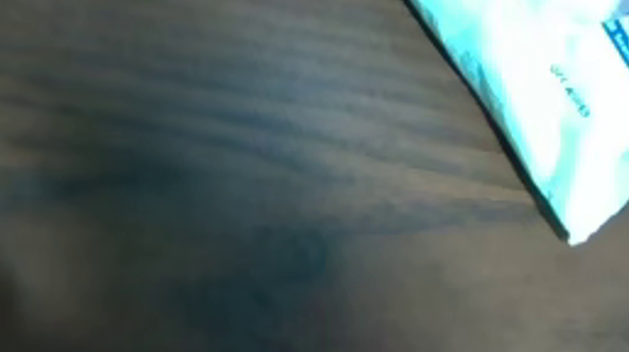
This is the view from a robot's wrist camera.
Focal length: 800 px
The front-to-back separation from the spot at (104,311) back to the spot at (370,23) is 5 centimetres.
Seen from the camera, the spot at (566,47) lies at a depth of 21 centimetres.
The distance from the camera to the spot at (194,233) is 19 centimetres.
Judging by eye, the spot at (625,15) is 22 centimetres from the camera.
